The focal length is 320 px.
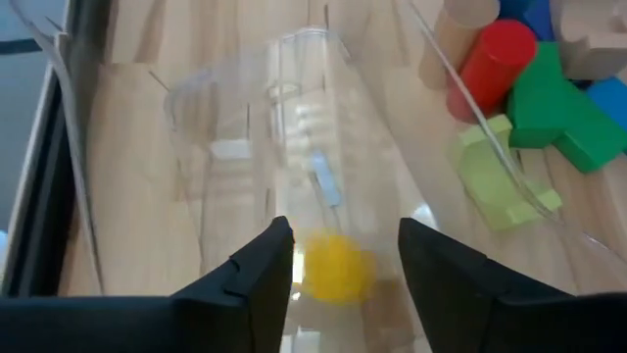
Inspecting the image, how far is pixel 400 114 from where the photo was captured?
22.6 cm

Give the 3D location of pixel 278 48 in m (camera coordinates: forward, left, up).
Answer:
(0.251, 0.030, 0.104)

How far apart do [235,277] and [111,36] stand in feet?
0.965

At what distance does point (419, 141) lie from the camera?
21.9 cm

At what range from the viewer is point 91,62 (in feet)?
0.843

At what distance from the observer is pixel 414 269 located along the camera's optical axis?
0.299 feet

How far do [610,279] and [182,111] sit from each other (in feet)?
0.992

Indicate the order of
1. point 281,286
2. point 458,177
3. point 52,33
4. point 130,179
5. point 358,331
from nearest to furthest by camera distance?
point 281,286 < point 358,331 < point 458,177 < point 130,179 < point 52,33

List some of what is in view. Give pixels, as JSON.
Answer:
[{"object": "small yellow block", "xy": [336, 268]}]

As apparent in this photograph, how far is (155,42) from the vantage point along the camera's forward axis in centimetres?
26.1

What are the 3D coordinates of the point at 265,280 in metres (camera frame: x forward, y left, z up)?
(0.067, 0.011, -0.021)

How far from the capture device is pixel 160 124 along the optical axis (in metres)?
0.240

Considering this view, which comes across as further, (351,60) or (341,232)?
(351,60)

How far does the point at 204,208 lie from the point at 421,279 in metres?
0.170

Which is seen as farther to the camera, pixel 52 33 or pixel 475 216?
pixel 52 33

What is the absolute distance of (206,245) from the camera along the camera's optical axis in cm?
21.2

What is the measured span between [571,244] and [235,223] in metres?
0.212

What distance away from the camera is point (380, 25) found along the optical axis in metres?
0.248
